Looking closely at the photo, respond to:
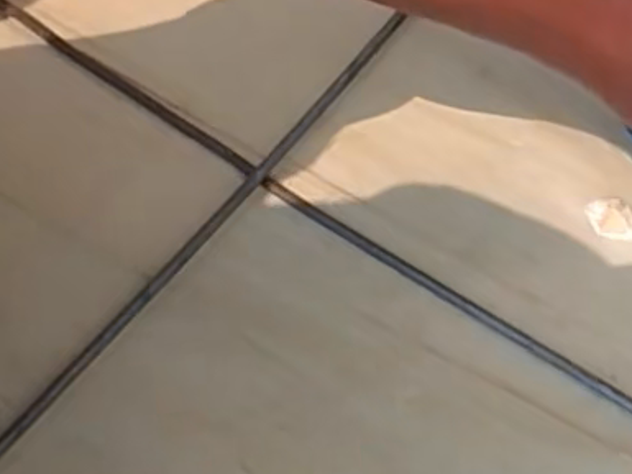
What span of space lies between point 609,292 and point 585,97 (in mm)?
115

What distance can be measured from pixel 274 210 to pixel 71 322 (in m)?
0.12

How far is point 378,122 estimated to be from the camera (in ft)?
1.68

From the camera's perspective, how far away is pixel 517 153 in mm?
494

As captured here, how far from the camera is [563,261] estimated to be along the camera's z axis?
474mm

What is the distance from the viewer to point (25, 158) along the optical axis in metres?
0.53

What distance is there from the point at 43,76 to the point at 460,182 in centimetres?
24.3

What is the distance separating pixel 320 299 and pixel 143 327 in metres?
0.09

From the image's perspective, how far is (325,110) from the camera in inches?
20.35

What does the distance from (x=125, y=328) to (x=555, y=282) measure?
0.22 m

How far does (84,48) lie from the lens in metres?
0.55

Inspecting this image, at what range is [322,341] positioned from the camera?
47.6cm

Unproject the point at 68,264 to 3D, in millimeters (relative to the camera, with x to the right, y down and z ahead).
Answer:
(-128, 15, 500)

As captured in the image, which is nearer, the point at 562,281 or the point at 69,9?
the point at 562,281

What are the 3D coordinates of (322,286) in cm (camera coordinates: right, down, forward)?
(0.4, 2.6, 48.6)

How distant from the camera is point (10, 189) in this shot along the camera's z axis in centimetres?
51.9

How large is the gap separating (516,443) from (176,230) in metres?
0.21

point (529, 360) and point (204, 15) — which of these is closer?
point (529, 360)

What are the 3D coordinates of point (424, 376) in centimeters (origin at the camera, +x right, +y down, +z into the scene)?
(5.5, 7.1, 46.2)

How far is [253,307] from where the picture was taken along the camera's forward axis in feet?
1.59

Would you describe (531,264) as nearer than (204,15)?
Yes
